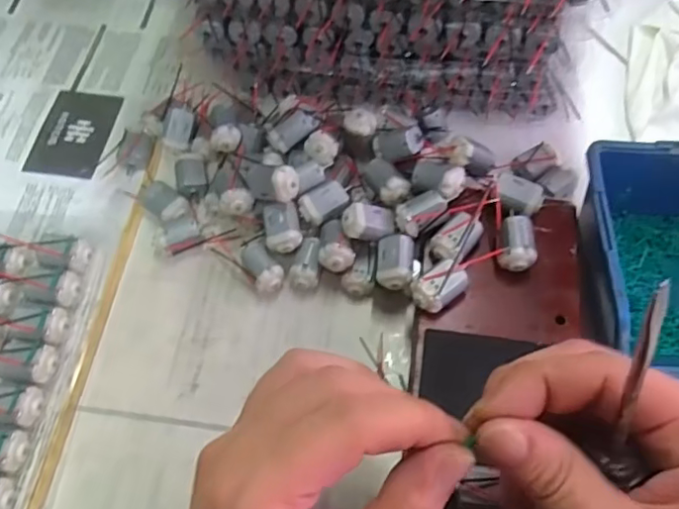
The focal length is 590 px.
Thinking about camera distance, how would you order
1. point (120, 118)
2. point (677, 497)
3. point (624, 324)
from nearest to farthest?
point (677, 497) < point (624, 324) < point (120, 118)

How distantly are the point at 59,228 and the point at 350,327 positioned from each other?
191mm

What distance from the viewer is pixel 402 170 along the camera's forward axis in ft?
1.152

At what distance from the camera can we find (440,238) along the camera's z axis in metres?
0.311

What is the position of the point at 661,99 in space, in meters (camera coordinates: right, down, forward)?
(0.218, -0.105, 0.398)

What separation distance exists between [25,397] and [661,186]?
0.364 metres

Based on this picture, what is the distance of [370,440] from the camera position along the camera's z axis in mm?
188

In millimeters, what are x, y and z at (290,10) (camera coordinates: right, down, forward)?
(-29, -144, 347)

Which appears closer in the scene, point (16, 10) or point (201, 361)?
point (201, 361)

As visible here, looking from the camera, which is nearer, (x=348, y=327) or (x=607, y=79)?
(x=348, y=327)

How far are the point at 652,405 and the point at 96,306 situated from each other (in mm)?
282

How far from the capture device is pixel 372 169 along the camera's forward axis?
1.116 feet

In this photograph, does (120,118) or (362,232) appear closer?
(362,232)

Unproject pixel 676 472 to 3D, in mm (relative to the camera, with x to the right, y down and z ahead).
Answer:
(104, 67, 180)

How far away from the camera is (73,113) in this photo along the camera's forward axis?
0.406 m

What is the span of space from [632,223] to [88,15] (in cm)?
41.7

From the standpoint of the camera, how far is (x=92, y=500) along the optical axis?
28.7cm

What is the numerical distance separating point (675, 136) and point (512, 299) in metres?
0.177

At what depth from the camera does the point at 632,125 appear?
39.2 cm

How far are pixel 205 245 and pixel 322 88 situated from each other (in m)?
0.136

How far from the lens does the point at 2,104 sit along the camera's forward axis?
412 mm

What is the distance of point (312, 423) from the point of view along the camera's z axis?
0.623 feet

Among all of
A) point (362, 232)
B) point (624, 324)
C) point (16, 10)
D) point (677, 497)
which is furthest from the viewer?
point (16, 10)
